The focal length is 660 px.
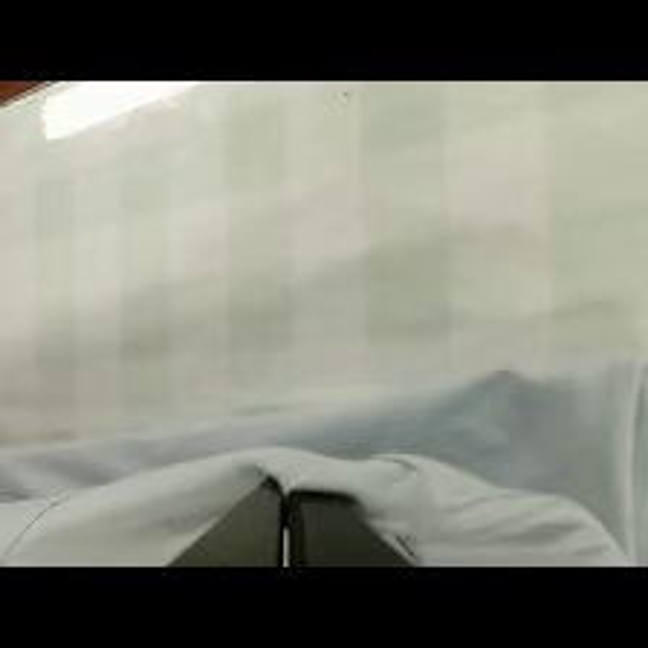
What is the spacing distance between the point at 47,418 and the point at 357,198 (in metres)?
0.236

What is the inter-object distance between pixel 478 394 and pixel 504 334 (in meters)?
0.025

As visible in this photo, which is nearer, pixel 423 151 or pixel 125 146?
pixel 423 151

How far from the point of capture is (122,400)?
1.212 feet

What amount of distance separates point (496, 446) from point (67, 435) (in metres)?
0.251

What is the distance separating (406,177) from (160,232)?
14.1cm

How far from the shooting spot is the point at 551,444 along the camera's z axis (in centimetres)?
24.3

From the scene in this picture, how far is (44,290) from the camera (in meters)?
0.408

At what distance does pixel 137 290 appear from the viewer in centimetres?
36.5

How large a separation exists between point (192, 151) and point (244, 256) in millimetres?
66

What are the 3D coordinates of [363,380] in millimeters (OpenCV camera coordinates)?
(35, 9, 287)

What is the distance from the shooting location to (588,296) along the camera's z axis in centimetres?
23.8

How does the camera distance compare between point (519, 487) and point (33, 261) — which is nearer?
point (519, 487)

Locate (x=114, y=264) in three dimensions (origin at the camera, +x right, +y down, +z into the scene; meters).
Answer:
(-0.094, -0.054, 0.375)

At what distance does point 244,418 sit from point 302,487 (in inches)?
5.60

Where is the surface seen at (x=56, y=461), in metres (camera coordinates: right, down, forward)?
(-0.131, 0.059, 0.386)

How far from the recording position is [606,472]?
23.2cm

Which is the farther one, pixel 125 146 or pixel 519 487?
pixel 125 146

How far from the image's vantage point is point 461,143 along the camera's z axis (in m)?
0.265

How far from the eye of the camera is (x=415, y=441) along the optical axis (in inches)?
10.65

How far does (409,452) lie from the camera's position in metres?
0.271
